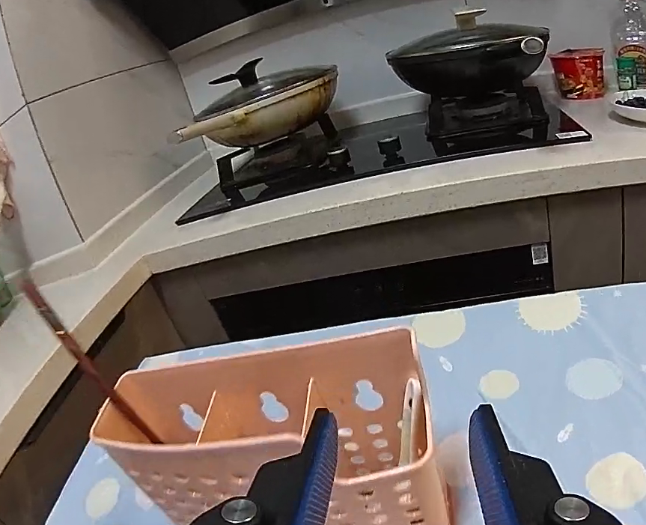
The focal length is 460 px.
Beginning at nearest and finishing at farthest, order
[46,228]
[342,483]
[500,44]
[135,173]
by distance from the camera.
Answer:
[342,483] → [500,44] → [46,228] → [135,173]

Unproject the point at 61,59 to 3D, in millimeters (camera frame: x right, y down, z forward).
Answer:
(-565, -431, 800)

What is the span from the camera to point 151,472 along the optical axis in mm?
228

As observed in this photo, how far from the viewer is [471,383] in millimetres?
368

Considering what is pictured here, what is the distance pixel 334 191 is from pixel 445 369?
416 mm

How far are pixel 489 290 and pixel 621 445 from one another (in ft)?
1.505

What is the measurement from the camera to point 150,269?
0.811m

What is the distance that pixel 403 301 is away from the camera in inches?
29.59

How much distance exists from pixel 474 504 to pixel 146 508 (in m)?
0.282

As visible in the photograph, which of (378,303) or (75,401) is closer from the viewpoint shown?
(75,401)

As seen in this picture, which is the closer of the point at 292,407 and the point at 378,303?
the point at 292,407

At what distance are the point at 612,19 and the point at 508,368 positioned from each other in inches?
41.37

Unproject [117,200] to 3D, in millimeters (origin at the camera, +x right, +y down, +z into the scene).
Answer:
(-456, -142, 947)

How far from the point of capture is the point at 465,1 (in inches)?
38.55

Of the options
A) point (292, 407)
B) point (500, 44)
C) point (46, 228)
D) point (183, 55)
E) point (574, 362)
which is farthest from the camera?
point (183, 55)

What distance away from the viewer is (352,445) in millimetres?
276

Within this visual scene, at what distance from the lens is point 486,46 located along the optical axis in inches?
26.62

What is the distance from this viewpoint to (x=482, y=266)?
2.260 ft

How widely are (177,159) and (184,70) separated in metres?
0.275

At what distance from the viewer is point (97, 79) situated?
910 millimetres

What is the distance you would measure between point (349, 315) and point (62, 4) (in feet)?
3.018

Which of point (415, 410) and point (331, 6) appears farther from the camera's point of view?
point (331, 6)

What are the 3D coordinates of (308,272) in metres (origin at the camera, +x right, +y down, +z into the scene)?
(-0.023, 0.017, 0.756)
